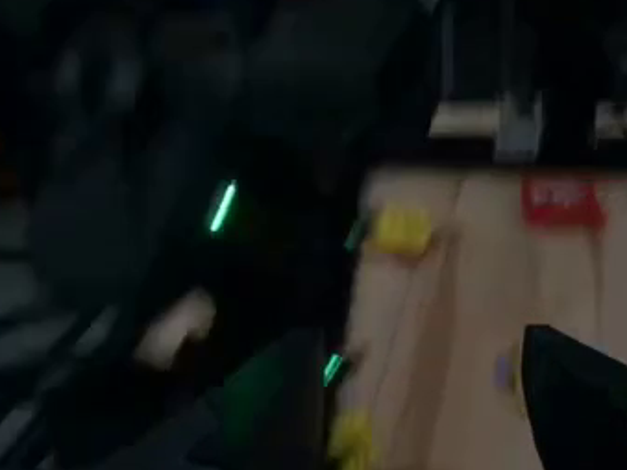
> Does point <491, 134> fall at a range of less than 100 cm from the camera? Yes or no?
Yes
> What is the distance between the camera and point <34, 21>? A rough figure will do.
346 cm
> How far is point <134, 247> from me, looking through this camera? A rough figure will do.
19 cm
> In this picture, how far from the camera is point <302, 452>? A rough figure will do.
8 cm
> Estimate the camera's range to point <309, 61>. A rough figure will do.
24 cm
> Which is nearer in depth, point <250, 391> or point <86, 160>?
Point <250, 391>
> Point <491, 134> and point <302, 452>: distance? A rough figure will do.
73 cm
> What's the length of the vector from point <134, 247> to point <309, 61>? A rough figure will do.
11 cm
